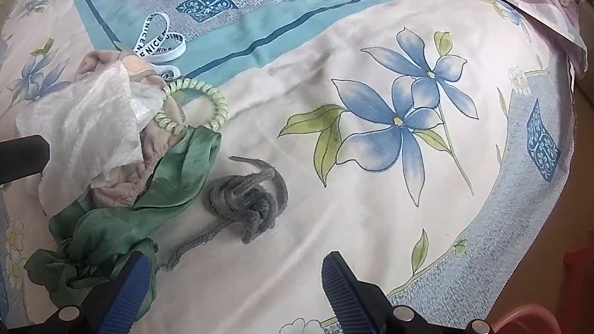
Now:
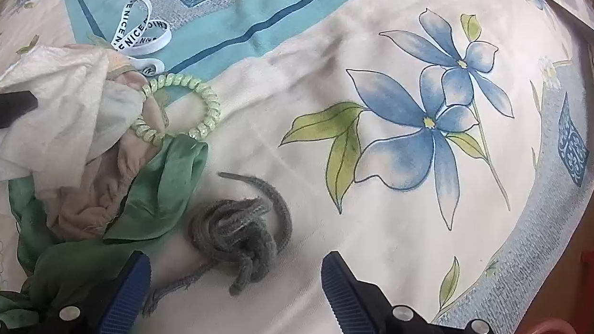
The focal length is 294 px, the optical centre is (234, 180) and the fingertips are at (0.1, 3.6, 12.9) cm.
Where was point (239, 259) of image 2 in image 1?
[250, 214]
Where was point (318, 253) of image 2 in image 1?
[308, 216]
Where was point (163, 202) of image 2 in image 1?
[186, 177]
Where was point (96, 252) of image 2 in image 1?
[127, 217]
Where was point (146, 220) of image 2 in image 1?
[170, 192]
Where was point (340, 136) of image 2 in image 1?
[325, 130]
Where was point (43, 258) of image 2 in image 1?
[81, 222]
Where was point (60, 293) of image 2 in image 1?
[96, 251]
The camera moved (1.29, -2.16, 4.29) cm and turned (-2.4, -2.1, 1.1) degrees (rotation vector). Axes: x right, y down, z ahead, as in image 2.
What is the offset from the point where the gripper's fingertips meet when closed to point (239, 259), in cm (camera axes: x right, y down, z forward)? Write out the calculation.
In image 1: (250, 214)
Lens distortion: small
With the camera's turn undone = (250, 214) rotated by (2.4, 2.1, -1.1) degrees = (261, 201)
Parallax in y = 201 - 259 = -58 px
Pixels from centre = 201 - 180 = 21 px
Depth = (focal length * move down - pixels from centre * move ahead) / parallax = (294 * (-2.16) - 21 * 4.29) / (-58) = (-635.04 - 90.09) / (-58) = -725.13 / (-58) = 12.5 cm
Right of the camera = (x - centre x) * depth / focal length = (239 - 234) * 12.5 / 294 = 0.2 cm
Down from the camera = (y - centre y) * depth / focal length = (259 - 180) * 12.5 / 294 = 3.4 cm
From the fingertips = (right, down, depth) - fingertips = (0.2, 3.4, 12.5) - (0.1, 3.6, 12.9) = (0.1, -0.2, -0.4) cm
If I closed now, would that point be between the fingertips? yes
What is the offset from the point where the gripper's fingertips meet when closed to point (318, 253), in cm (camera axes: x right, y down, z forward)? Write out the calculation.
In image 1: (308, 216)
Lens distortion: small
With the camera's turn undone = (308, 216) rotated by (2.4, 2.1, -1.1) degrees = (320, 202)
Parallax in y = 202 - 253 = -51 px
Pixels from centre = 202 - 180 = 22 px
Depth = (focal length * move down - pixels from centre * move ahead) / parallax = (294 * (-2.16) - 22 * 4.29) / (-51) = (-635.04 - 94.38) / (-51) = -729.42 / (-51) = 14.3 cm
Right of the camera ~ 4.3 cm
Down from the camera ~ 3.7 cm
From the fingertips = (right, down, depth) - fingertips = (4.3, 3.7, 14.3) - (0.1, 3.6, 12.9) = (4.2, 0.1, 1.4) cm
If I closed now, would that point be between the fingertips? maybe
